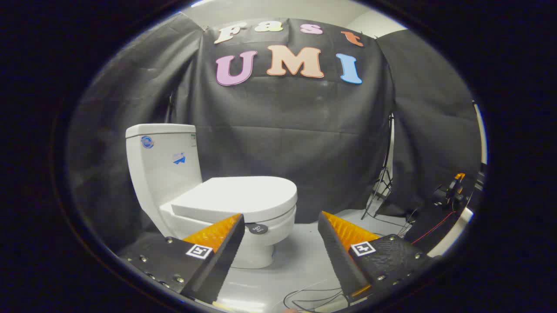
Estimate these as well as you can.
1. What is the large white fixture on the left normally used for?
Going to the bathroom
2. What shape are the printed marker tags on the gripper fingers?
Square
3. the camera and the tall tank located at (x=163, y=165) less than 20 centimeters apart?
no
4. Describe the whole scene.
A white toilet with its lid closed stands on a pale floor in front of black cloth hangings. Colourful letters spelling "Fast UMI" are fixed to the cloth above it, and there are some cables on the floor. Two black and orange gripper fingers reach into the view from the bottom.
